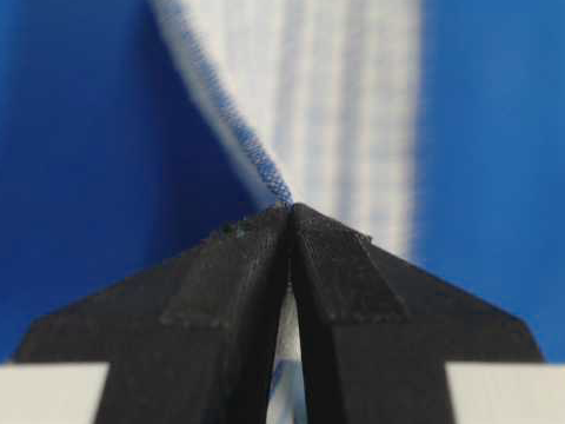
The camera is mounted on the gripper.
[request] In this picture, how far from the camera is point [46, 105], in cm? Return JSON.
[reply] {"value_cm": 25.8}
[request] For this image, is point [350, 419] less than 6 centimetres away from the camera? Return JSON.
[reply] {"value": false}
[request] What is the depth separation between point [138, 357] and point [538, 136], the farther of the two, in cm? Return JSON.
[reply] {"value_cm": 21.5}
